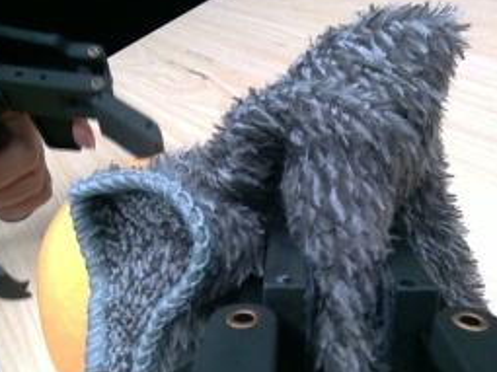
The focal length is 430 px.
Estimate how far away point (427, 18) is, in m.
0.088
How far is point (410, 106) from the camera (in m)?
0.083
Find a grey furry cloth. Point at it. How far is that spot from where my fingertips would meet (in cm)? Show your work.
Where the fingertips would meet: pixel (323, 244), depth: about 11.2 cm
Grey furry cloth: pixel (320, 162), depth: about 8.2 cm
Ahead = object depth - fingertip depth = 8.2 - 11.2 = -3.0 cm
Right of the fingertips: about -0.3 cm
Down from the fingertips: about -1.8 cm
Straight-line distance = sqrt(ahead^2 + right^2 + down^2) = sqrt((-3.0)^2 + (-0.3)^2 + (-1.8)^2) = 3.5 cm
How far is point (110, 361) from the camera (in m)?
0.097
